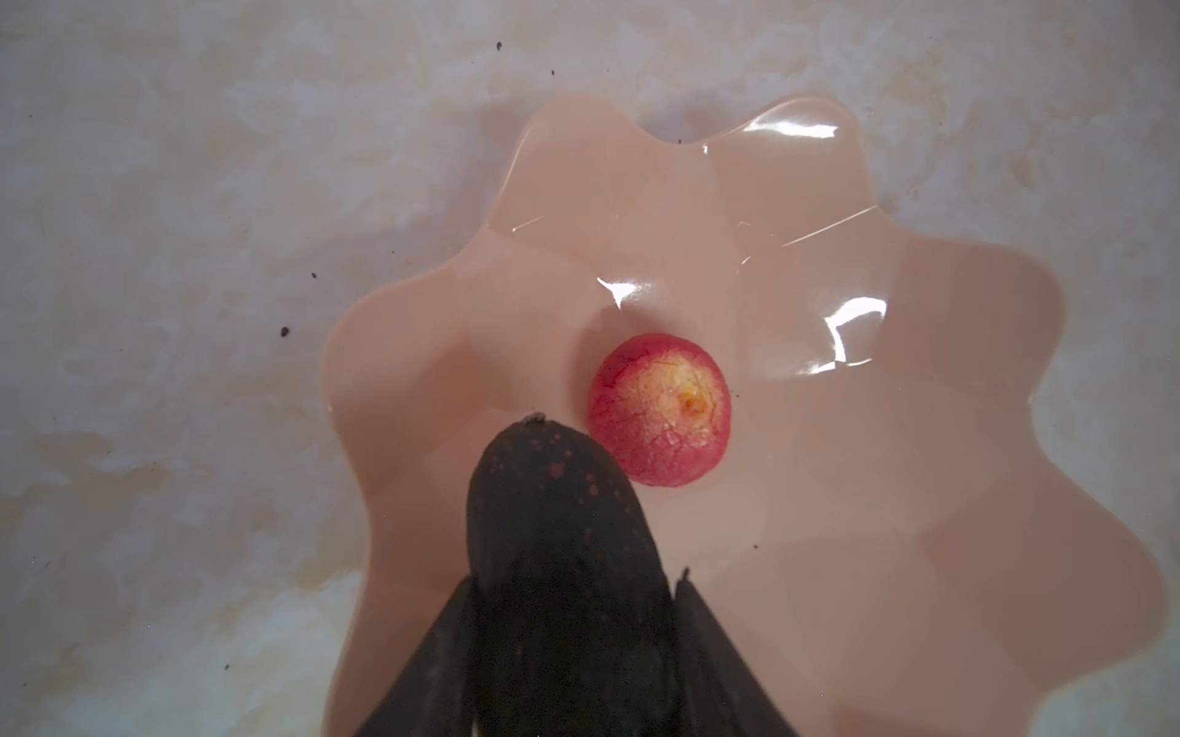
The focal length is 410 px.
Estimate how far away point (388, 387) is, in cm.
12.1
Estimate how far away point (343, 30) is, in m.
0.206
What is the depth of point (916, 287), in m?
0.157
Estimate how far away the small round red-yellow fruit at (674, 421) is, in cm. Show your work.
Physical size ≈ 5.1 cm
Edges: (611, 353), (715, 466)
Apparent size = √((715 - 611)² + (466 - 353)²) = 154 px
Distance = focal length · physical size / apparent size = 410 · 5.1 / 154 = 13.6 cm
